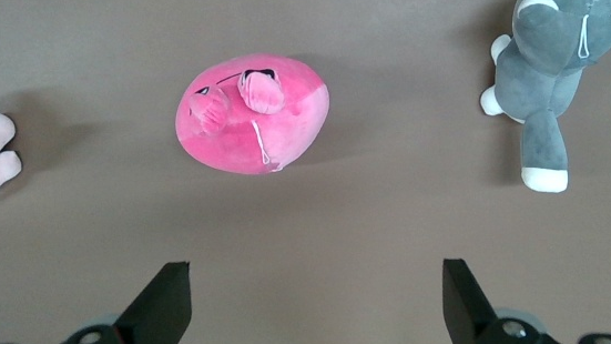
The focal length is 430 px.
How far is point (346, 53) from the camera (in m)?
0.605
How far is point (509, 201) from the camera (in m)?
0.633
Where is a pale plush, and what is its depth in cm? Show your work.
Location: (0, 153)
Endpoints: (4, 114), (4, 182)
Size in the image = 182 - 114 = 68 px
Actual size ≈ 9.5 cm
Distance = focal length · actual size / size in the image = 430 · 9.5 / 68 = 60.1 cm
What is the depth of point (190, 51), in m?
0.603
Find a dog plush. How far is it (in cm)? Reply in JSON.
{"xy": [553, 72], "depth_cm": 49.7}
